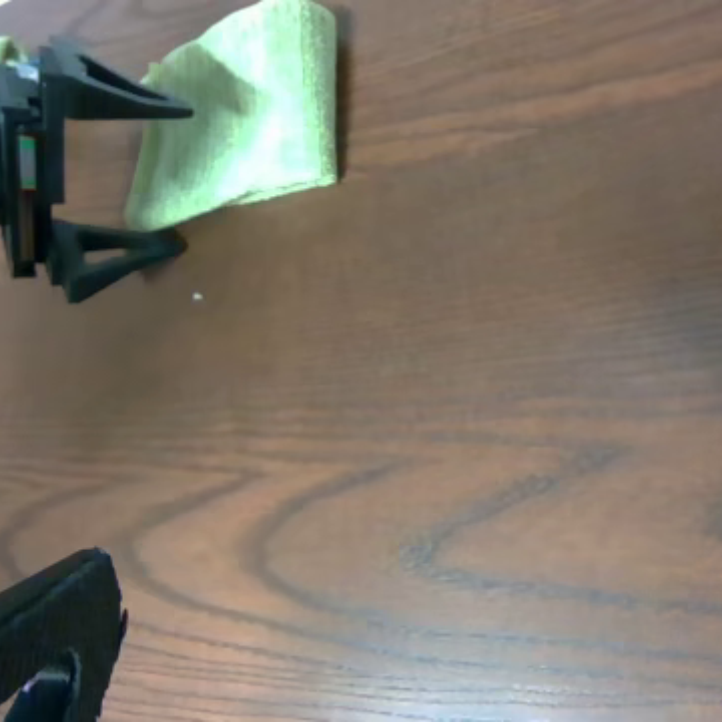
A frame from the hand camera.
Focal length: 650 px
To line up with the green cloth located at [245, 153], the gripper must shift left.
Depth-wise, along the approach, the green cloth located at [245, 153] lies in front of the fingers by 35.5 centimeters.
